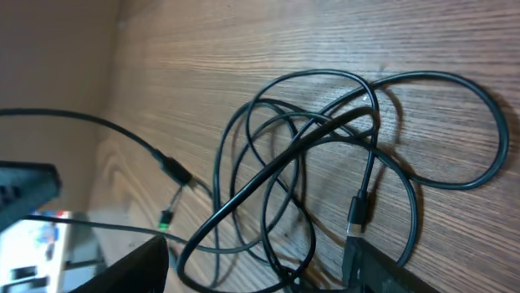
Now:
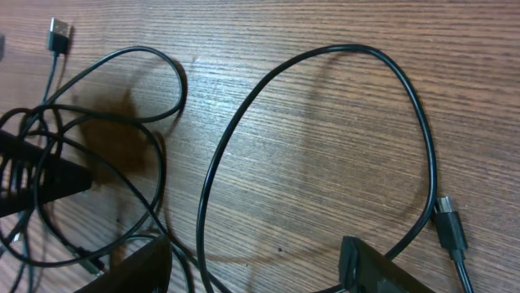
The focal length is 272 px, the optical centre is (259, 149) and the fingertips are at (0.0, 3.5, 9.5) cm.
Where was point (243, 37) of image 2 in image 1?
[462, 34]
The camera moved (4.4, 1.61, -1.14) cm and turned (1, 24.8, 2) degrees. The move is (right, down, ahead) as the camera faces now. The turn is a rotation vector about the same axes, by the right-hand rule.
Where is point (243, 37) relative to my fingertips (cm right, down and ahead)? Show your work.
Match in image 1: (462, 34)
Lens distortion: small
With the camera's turn undone = (462, 34) rotated by (-1, -24.8, -2) degrees = (313, 56)
Disparity in x = 313 - 243 = 70 px
Pixels from centre = 313 - 259 = 54 px
Depth = (focal length · move right - pixels from centre · move ahead) / disparity = (272 · 4.4 - 54 · (-1.14)) / 70 = (1196.8 - (-61.56)) / 70 = 1258.36 / 70 = 18.0 cm
Right of the camera = (x - centre x) · depth / focal length = (243 - 259) · 18.0 / 272 = -1.1 cm
Down from the camera = (y - centre y) · depth / focal length = (37 - 149) · 18.0 / 272 = -7.4 cm
From the fingertips = (right, down, depth) - fingertips = (-1.1, -7.4, 18.0) - (0.0, 3.5, 9.5) = (-1.1, -10.9, 8.5) cm
Between the fingers? no
